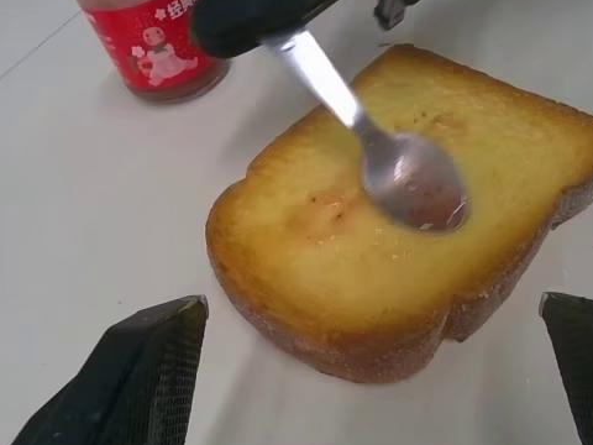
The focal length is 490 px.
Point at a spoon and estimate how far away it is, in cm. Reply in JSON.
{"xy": [414, 186], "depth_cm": 15.4}
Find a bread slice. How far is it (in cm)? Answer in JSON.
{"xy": [391, 275], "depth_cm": 14.4}
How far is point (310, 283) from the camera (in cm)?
14.7
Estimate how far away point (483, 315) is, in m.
0.15
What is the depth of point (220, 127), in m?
0.23
